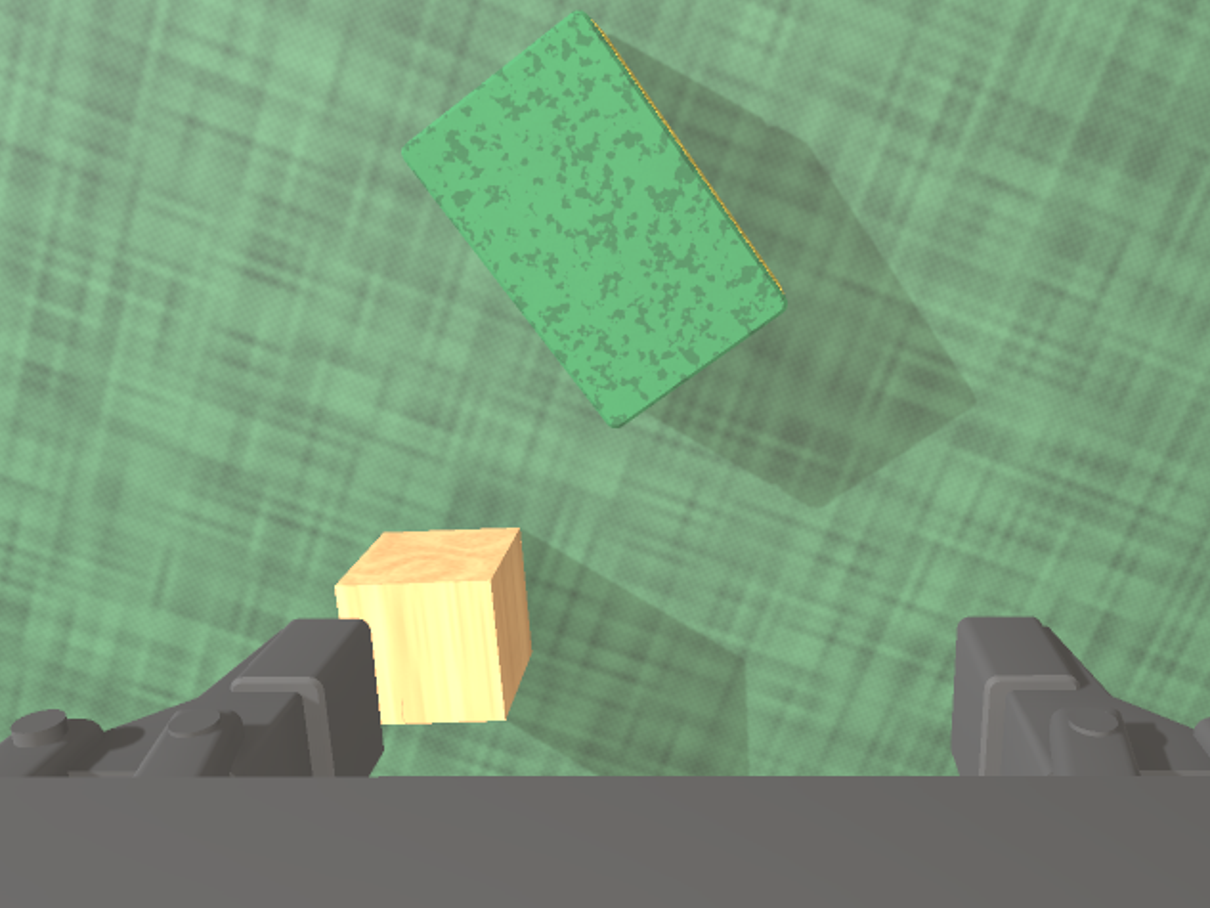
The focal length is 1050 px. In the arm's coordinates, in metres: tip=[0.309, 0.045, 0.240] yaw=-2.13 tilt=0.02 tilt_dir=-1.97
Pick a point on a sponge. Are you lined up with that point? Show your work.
Sponge: pixel (595, 220)
Spot straight below the gripper: (699, 384)
Gap right in the image ~ -0.024 m
Gap up in the image ~ 0.048 m
Image right, in the arm's axes = (cos(yaw), sin(yaw)) = (cos(-2.13), sin(-2.13)) = (-0.531, -0.848)
Image up, in the arm's axes = (-sin(yaw), cos(yaw)) = (0.848, -0.531)
Move = gap right * image right + gap up * image up = -0.024 * (-0.531, -0.848) + 0.048 * (0.848, -0.531) = (0.053, -0.005) m
Target = tip + move = (0.309, 0.045) + (0.053, -0.005) = (0.362, 0.040) m
Distance to move = sqrt(0.053**2 + (-0.005)**2) = 0.053 m
Lined up (within 0.02 m)? 0.053 >= 0.02, so no
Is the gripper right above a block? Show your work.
Block: pixel (442, 622)
Spot straight below the gripper: (699, 384)
Gap right in the image ~ -0.068 m
Gap up in the image ~ -0.055 m
Image right, in the arm's axes = (cos(yaw), sin(yaw)) = (cos(-2.13), sin(-2.13)) = (-0.531, -0.848)
Image up, in the arm's axes = (-sin(yaw), cos(yaw)) = (0.848, -0.531)
Move = gap right * image right + gap up * image up = -0.068 * (-0.531, -0.848) + (-0.055) * (0.848, -0.531) = (-0.011, 0.087) m
Target = tip + move = (0.309, 0.045) + (-0.011, 0.087) = (0.298, 0.132) m
Distance to move = sqrt((-0.011)**2 + 0.087**2) = 0.088 m
Lined up (within 0.02 m)? 0.088 >= 0.02, so no
